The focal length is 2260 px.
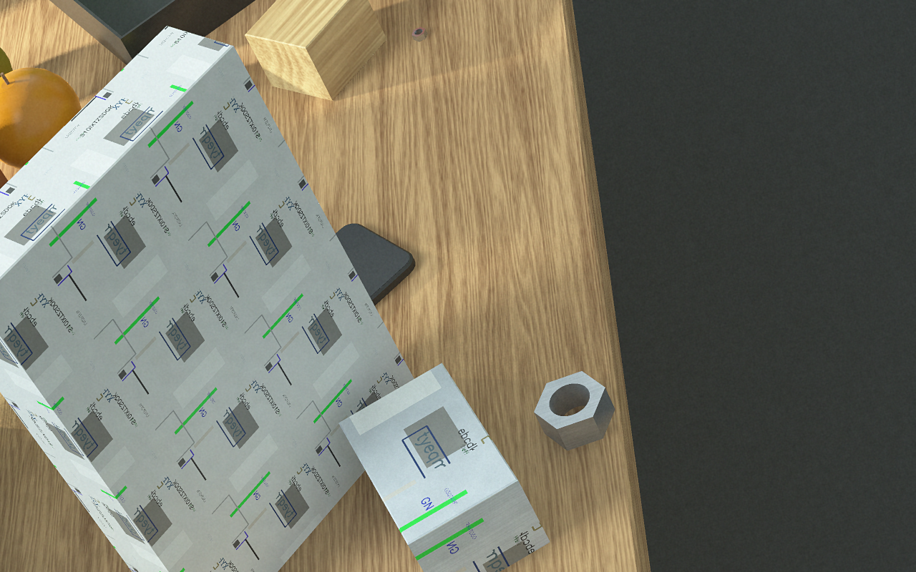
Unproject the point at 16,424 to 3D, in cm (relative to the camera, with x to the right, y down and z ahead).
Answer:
(-29.6, 9.3, 151.3)

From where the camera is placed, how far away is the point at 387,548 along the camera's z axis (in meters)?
1.321

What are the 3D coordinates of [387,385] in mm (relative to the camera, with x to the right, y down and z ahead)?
(-42, 60, 1363)

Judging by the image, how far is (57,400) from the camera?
1.177 meters

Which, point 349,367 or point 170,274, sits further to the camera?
point 349,367

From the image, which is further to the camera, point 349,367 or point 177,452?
point 349,367

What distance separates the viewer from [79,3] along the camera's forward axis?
1.768m

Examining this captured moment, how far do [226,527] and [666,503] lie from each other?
3.011ft

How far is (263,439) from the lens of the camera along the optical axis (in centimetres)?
129.7

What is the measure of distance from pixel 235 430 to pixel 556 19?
47.5 centimetres

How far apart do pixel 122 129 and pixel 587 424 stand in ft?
1.068

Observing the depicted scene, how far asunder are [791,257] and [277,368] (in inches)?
44.09

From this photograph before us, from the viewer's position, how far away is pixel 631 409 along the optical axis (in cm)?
224.7

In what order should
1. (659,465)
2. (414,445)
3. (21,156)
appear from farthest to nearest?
(659,465), (21,156), (414,445)

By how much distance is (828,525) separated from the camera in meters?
2.064

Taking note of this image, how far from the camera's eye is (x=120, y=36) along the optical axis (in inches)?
67.57

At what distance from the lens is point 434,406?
130.3cm
